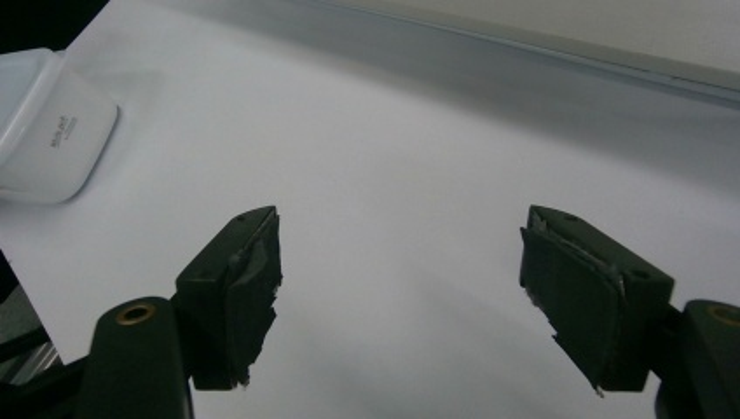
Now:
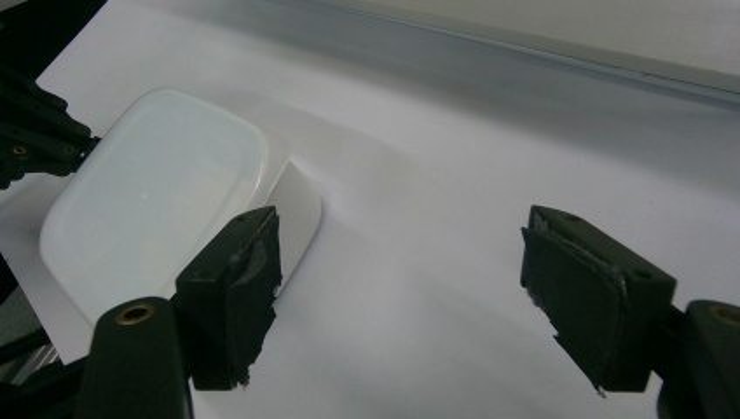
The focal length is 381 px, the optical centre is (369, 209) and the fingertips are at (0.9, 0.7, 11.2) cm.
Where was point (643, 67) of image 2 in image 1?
[673, 70]
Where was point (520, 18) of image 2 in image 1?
[538, 18]
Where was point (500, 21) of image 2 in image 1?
[515, 21]
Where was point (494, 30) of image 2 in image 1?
[510, 30]
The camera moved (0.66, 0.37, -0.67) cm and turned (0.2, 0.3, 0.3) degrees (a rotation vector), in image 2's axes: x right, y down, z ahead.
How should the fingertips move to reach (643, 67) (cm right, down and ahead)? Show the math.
Same point in image 1: (673, 70)
Lens distortion: small
With the camera's turn undone = (673, 70) rotated by (-0.2, -0.3, -0.3) degrees = (669, 71)
Shift in x = 669 − 643 = 26 px
Pixels from centre = 669 − 369 = 300 px
Depth = (focal length × move right − pixels from centre × move ahead) / shift = (381 × 0.66 − 300 × (-0.67)) / 26 = (251.46 − (-201)) / 26 = 452.46 / 26 = 17.4 cm
Right of the camera ≈ 12.7 cm
Down from the camera ≈ -6.6 cm
Offset = (right, down, depth) − fingertips = (12.7, -6.6, 17.4) − (0.9, 0.7, 11.2) = (11.8, -7.3, 6.2) cm
Is that point where the fingertips would close? no
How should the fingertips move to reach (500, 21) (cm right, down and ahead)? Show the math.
Same point in image 1: (515, 21)
Lens distortion: small, but the point shifts too little to triangulate reliably
Estimated depth ≈ 21.0 cm
Right of the camera = (x − centre x) × depth / focal length = (500 − 369) × 21.0 / 381 = 7.2 cm
Down from the camera = (y − centre y) × depth / focal length = (21 − 209) × 21.0 / 381 = -10.4 cm
Offset = (right, down, depth) − fingertips = (7.2, -10.4, 21.0) − (0.9, 0.7, 11.2) = (6.3, -11.1, 9.8) cm
Is that point where the fingertips would close? no
